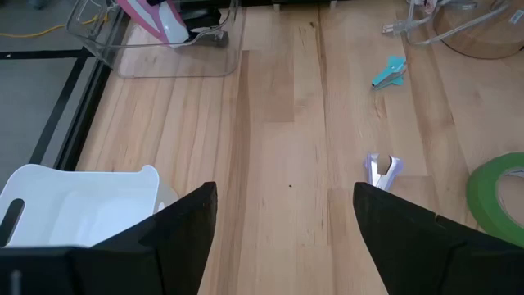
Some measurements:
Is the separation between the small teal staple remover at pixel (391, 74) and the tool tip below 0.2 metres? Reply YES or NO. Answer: NO
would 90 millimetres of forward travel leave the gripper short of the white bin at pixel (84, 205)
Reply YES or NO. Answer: YES
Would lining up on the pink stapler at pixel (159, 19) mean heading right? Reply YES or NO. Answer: NO
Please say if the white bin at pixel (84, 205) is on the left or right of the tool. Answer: left
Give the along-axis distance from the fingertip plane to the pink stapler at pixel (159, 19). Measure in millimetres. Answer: 339
